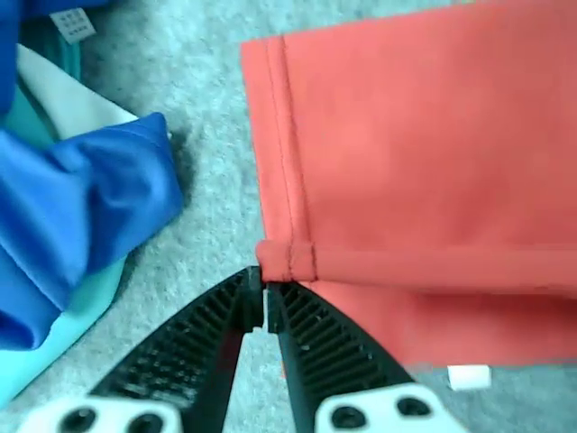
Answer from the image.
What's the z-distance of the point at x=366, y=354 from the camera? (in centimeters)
It's 9.1 cm away.
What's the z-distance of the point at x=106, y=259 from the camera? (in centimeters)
It's 16.6 cm away.
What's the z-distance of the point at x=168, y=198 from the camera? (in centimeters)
It's 17.1 cm away.
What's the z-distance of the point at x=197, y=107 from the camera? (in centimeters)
It's 18.4 cm away.
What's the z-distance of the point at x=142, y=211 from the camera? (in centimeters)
It's 16.7 cm away.
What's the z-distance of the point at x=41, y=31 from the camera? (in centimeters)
It's 19.1 cm away.
